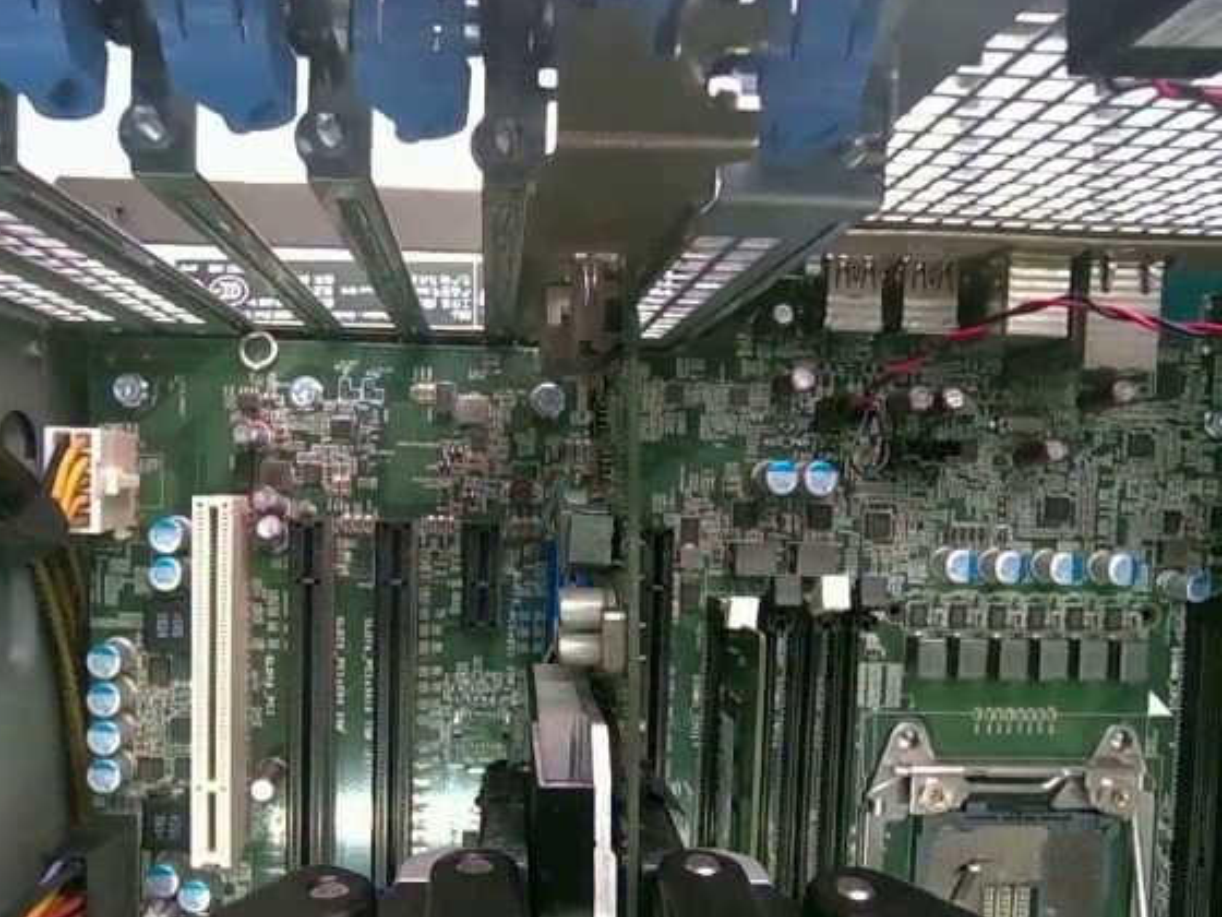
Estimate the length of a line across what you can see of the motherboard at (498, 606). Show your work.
Real span ≈ 27.4 cm
Endpoints: (93, 582), (1183, 649)
Span in pixels = √((1183 − 93)² + (649 − 582)²) = 1092 px
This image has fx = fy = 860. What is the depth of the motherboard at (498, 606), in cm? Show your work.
Distance = focal length × real span ÷ span in pixels = 860 × 27.4 ÷ 1092 = 21.6 cm
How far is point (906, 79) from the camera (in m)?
0.109
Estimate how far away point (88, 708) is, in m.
0.206
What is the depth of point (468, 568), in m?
0.205
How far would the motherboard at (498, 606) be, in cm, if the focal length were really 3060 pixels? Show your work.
Distance = focal length × real span ÷ span in pixels = 3060 × 27.4 ÷ 1092 = 76.8 cm
